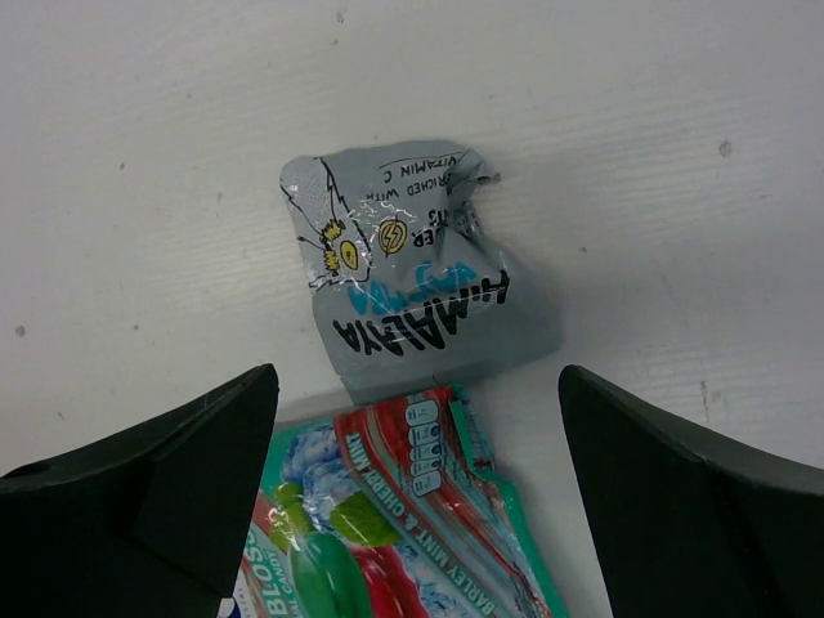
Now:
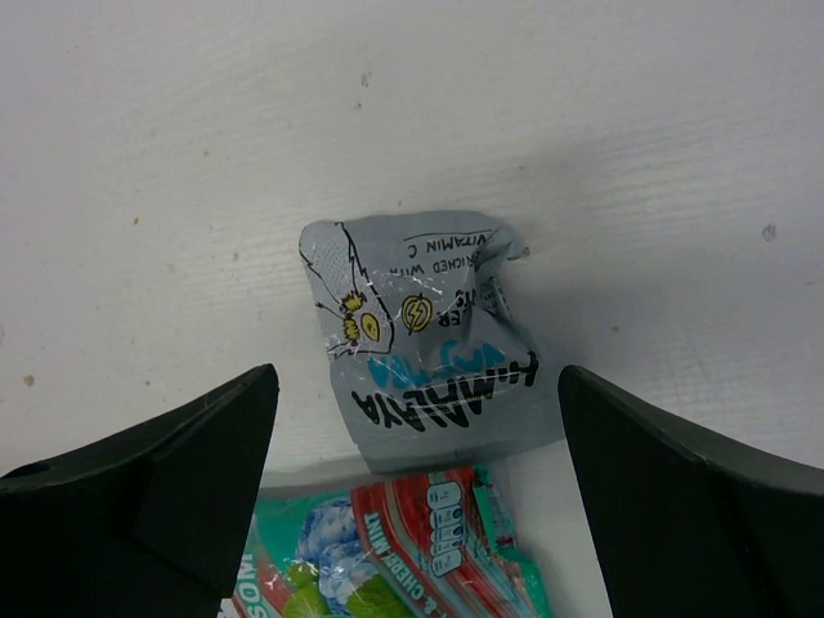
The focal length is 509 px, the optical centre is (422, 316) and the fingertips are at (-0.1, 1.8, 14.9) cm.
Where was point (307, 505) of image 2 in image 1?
[291, 433]
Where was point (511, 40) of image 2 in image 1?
out of view
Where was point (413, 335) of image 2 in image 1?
[390, 257]
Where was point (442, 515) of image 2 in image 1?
[420, 432]
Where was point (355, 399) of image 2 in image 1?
[337, 328]
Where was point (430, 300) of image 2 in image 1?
[405, 222]
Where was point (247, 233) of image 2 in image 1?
[231, 172]
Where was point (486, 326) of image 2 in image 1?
[459, 245]
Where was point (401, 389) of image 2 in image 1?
[379, 315]
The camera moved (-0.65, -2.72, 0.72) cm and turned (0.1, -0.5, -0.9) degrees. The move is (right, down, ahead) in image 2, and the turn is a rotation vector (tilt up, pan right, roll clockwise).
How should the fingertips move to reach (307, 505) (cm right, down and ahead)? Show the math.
In image 1: (291, 433)
Lens distortion: small
Corrected for the turn = (291, 433) rotated by (-0.1, 0.5, 0.9) degrees = (294, 432)
Shift in y = 432 - 505 = -73 px
Pixels from centre = 432 - 316 = 116 px
Depth = (focal length * move down - pixels from centre * move ahead) / shift = (509 * (-2.72) - 116 * 0.72) / (-73) = (-1384.48 - 83.52) / (-73) = -1468 / (-73) = 20.1 cm
Right of the camera = (x - centre x) * depth / focal length = (307 - 422) * 20.1 / 509 = -4.5 cm
Down from the camera = (y - centre y) * depth / focal length = (505 - 316) * 20.1 / 509 = 7.5 cm
From the fingertips = (right, down, depth) - fingertips = (-4.5, 7.5, 20.1) - (-0.1, 1.8, 14.9) = (-4.4, 5.7, 5.2) cm
Between the fingers? no
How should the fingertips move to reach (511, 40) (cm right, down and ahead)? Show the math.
In image 1: out of view, so can't triangulate
Depth by eye: about 16.3 cm
Right of the camera: about 2.9 cm
Down from the camera: about -9.0 cm
From the fingertips = (right, down, depth) - fingertips = (2.9, -9.0, 16.3) - (-0.1, 1.8, 14.9) = (3.0, -10.8, 1.4) cm
Between the fingers? no
